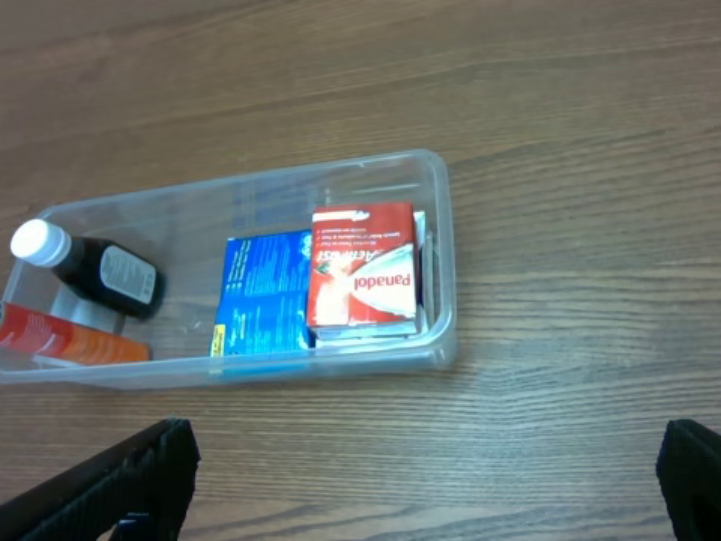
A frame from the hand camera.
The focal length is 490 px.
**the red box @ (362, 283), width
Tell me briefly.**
I'd estimate 7.0cm.

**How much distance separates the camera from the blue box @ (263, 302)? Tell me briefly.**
It's roughly 36.7cm from the lens.

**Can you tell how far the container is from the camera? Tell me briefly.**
Roughly 38.8cm.

